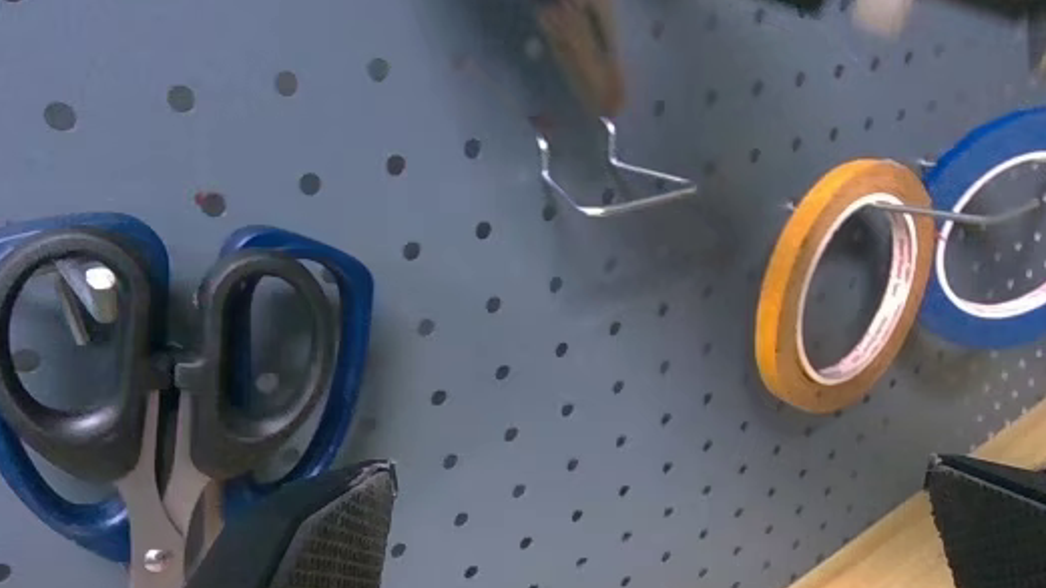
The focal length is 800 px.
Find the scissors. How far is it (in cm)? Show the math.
Pixel: (107, 444)
Edge pixels: (4, 477), (293, 234)
Span in the image = sqrt((293 - 4)^2 + (477 - 234)^2) = 378 px
Real span: about 8.1 cm
Depth = focal length * real span / span in the image = 800 * 8.1 / 378 = 17.1 cm
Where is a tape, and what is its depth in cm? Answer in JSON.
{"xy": [852, 185], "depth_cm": 30.1}
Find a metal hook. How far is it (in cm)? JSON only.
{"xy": [687, 185], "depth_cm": 27.1}
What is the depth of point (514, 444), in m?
0.266
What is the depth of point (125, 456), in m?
0.170
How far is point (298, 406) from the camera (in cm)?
18.5
